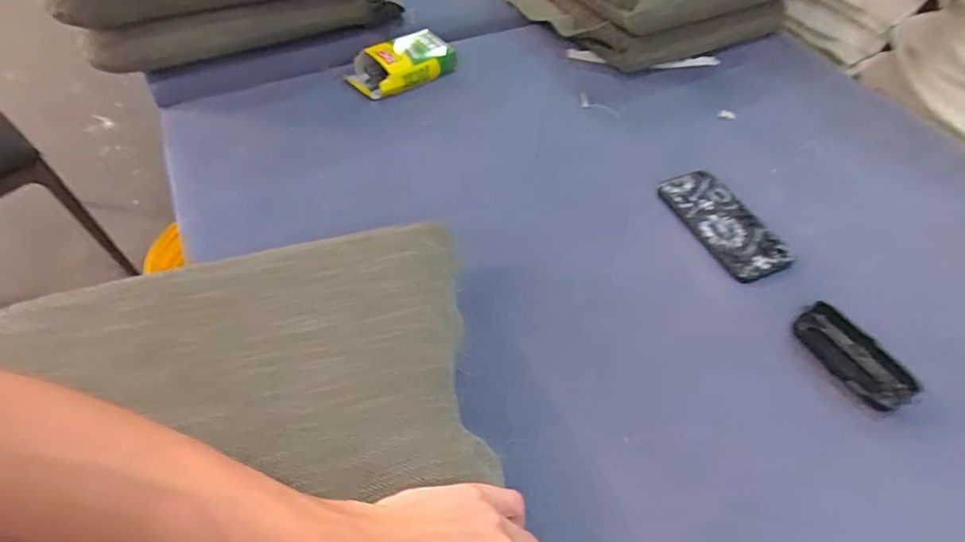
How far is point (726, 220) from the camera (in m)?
0.587
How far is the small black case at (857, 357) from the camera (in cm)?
48.4
